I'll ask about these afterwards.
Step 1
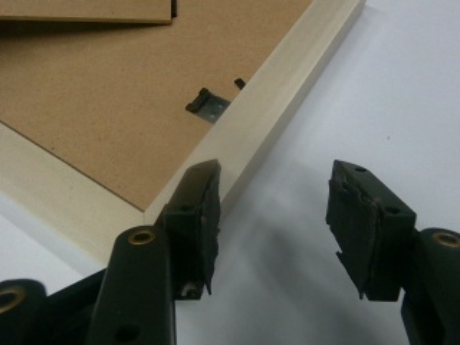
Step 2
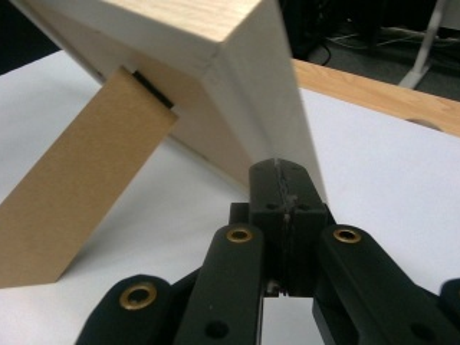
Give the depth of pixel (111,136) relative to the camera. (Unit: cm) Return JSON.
{"result_cm": 18.5}

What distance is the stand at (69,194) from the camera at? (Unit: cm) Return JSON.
{"result_cm": 20.1}

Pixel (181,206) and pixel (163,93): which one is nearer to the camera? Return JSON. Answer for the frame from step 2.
{"result": "pixel (163,93)"}

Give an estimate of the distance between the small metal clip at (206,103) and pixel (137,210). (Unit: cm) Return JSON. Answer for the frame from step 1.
{"result_cm": 6.8}

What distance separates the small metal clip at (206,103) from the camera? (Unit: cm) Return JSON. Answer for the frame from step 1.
{"result_cm": 14.7}

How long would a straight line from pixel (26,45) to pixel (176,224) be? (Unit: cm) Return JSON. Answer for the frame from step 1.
{"result_cm": 16.8}

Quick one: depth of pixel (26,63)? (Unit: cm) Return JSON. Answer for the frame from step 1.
{"result_cm": 17.1}

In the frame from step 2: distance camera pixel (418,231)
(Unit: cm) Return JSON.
{"result_cm": 23.6}

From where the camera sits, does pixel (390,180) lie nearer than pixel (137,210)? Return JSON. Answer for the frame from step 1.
{"result": false}

